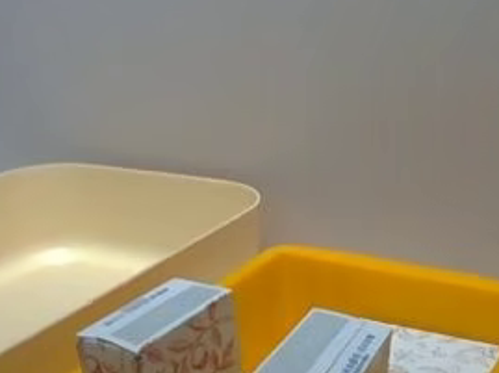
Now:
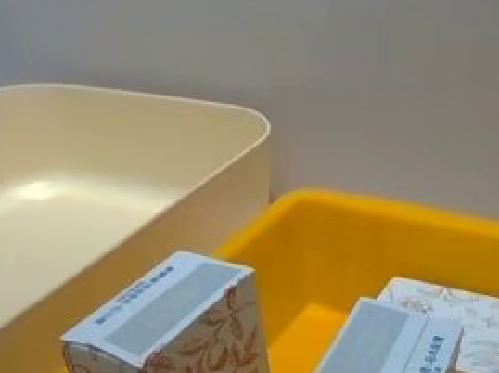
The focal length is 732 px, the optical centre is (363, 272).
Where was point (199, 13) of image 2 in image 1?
[202, 105]
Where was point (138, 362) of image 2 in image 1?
[135, 349]
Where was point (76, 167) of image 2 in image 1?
[91, 236]
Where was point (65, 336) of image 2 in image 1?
[80, 333]
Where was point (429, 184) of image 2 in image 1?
[395, 248]
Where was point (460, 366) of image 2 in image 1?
out of view
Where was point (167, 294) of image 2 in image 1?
[162, 306]
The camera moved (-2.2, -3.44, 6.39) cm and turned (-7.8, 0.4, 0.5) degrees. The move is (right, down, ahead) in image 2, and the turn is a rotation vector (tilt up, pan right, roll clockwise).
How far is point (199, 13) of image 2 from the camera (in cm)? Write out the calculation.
In image 1: (202, 105)
Lens distortion: small
With the camera's turn undone = (202, 105) rotated by (7.8, -0.4, -0.5) degrees = (188, -3)
Parallax in y = -3 - 13 = -16 px
Pixels from centre = -3 - 272 = -275 px
Depth = (focal length * move down - pixels from centre * move ahead) / parallax = (732 * (-3.44) - (-275) * 6.39) / (-16) = (-2518.08 - (-1757.25)) / (-16) = -760.83 / (-16) = 47.6 cm
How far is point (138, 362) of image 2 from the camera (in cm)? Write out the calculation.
In image 1: (135, 349)
Lens distortion: small
With the camera's turn undone = (135, 349) rotated by (7.8, -0.4, -0.5) degrees = (131, 251)
Parallax in y = 251 - 362 = -111 px
Pixels from centre = 251 - 272 = -21 px
Depth = (focal length * move down - pixels from centre * move ahead) / parallax = (732 * (-3.44) - (-21) * 6.39) / (-111) = (-2518.08 - (-134.19)) / (-111) = -2383.89 / (-111) = 21.5 cm
